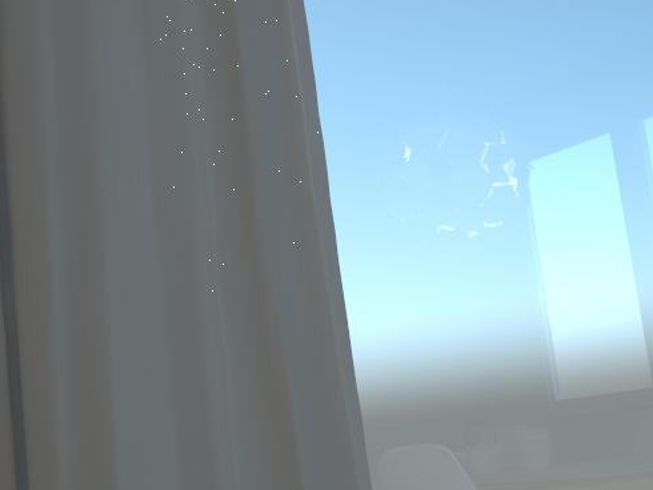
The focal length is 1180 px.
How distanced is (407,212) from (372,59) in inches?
8.6

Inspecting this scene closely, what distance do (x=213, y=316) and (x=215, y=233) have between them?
0.29ft

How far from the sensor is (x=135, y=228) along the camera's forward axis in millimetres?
1155

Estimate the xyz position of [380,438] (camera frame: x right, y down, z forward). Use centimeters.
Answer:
(7, 24, 150)

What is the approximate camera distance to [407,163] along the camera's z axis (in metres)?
1.61

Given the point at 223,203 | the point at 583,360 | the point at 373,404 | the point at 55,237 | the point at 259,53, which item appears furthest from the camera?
the point at 583,360

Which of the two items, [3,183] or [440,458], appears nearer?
[3,183]

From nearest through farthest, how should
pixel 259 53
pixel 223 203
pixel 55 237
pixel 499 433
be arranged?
pixel 55 237 → pixel 223 203 → pixel 259 53 → pixel 499 433

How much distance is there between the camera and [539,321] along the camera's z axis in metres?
1.68

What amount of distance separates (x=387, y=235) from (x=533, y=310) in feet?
0.88

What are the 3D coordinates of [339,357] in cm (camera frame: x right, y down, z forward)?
(2, 12, 134)

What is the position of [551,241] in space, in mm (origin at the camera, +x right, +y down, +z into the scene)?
(331, -4, 1728)

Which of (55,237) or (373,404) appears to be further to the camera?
(373,404)

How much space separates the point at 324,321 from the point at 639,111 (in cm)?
86

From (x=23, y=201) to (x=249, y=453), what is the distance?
32 centimetres

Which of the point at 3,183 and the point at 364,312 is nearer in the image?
the point at 3,183

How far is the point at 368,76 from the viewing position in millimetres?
1602

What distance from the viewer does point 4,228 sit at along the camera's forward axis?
116 centimetres

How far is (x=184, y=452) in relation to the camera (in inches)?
44.7

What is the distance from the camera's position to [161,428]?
1126 mm

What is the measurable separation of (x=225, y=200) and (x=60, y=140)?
0.18m

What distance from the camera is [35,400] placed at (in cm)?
107

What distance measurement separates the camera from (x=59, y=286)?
1.09 meters
